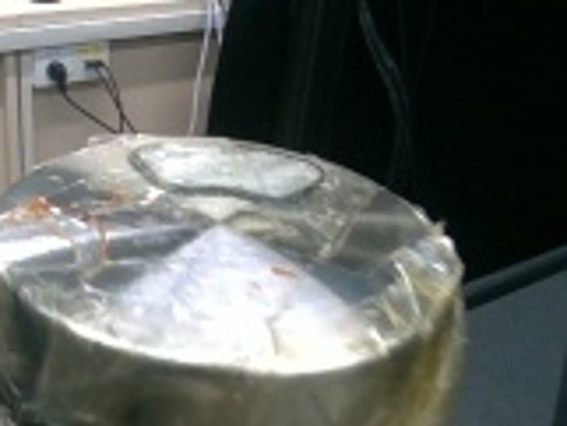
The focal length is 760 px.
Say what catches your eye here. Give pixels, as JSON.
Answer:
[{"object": "lidded glass jar", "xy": [213, 396]}]

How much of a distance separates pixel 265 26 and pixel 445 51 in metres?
0.259

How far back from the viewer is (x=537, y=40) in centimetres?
106.8

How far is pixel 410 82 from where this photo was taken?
1241 mm

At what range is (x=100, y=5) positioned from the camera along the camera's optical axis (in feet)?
5.217

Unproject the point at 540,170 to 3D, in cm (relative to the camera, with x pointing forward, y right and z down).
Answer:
(109.3, 32.5, -5.1)

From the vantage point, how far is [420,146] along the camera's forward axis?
1.246m

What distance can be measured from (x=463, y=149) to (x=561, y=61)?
0.186 meters

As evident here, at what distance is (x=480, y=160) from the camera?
3.811 feet

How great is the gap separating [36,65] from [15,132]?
145mm

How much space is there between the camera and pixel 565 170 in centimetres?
106.3

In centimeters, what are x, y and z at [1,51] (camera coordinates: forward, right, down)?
(144.4, -54.7, -31.8)

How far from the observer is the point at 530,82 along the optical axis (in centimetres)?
108.6

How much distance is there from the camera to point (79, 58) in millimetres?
1574
